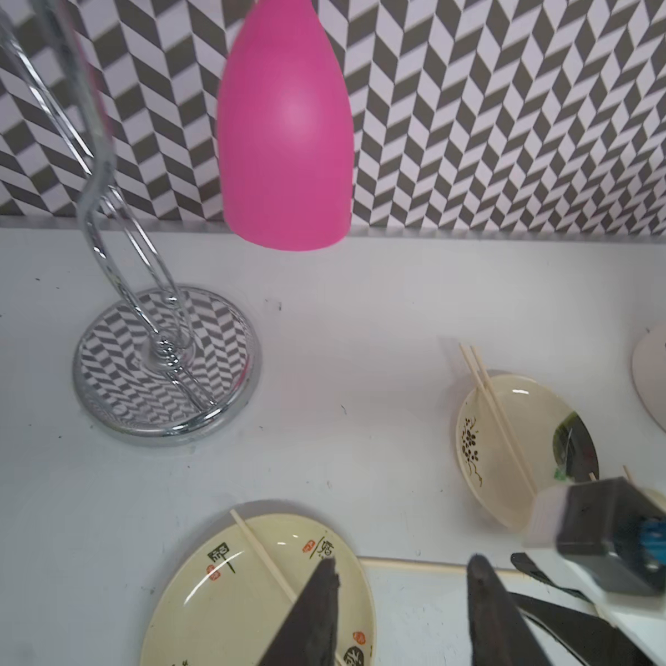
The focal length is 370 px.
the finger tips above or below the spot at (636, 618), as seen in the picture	above
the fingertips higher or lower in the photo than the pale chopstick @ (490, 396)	lower
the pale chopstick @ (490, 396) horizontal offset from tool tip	right: 11.6 cm
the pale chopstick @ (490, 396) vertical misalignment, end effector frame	down: 13.0 cm
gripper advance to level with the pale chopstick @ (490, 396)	28.4 cm
